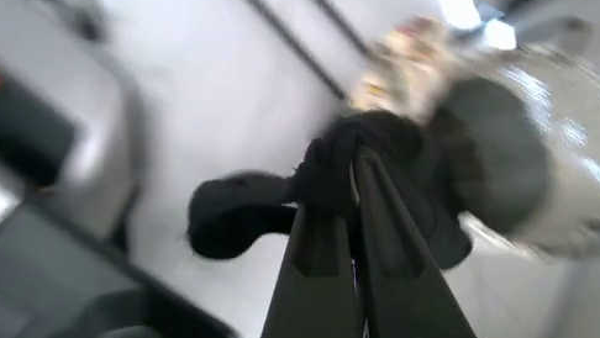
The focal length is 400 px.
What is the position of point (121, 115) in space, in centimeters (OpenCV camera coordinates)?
(-25.1, -7.6, 56.6)

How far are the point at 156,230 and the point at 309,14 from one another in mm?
622

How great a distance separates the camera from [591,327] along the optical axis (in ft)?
3.562

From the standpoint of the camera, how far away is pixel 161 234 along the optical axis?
31.74 inches

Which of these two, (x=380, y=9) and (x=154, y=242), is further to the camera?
(x=380, y=9)

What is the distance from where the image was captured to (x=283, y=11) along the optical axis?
37.94 inches

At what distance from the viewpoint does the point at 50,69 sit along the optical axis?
20.89 inches

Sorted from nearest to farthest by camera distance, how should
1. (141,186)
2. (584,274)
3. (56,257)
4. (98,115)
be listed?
(56,257) < (98,115) < (141,186) < (584,274)

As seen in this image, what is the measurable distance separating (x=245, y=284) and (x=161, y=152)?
32.8 centimetres

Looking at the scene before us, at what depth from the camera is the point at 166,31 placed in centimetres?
85.2

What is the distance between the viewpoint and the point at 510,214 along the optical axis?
0.820 meters

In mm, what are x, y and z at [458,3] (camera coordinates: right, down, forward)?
(453, -474, 1117)

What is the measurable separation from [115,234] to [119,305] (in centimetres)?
29.1

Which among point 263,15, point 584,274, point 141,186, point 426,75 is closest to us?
point 426,75

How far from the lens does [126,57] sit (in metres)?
0.816

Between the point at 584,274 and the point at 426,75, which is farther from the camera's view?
the point at 584,274

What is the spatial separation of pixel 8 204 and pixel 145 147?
0.541 meters

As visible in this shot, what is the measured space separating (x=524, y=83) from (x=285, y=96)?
499 mm

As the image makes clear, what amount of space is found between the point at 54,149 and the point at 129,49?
0.362 meters

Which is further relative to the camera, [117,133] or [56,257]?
[117,133]

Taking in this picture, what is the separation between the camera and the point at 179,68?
0.855 meters

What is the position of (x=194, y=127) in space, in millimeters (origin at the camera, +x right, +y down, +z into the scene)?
(-223, -88, 853)

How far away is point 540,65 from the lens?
69.2cm
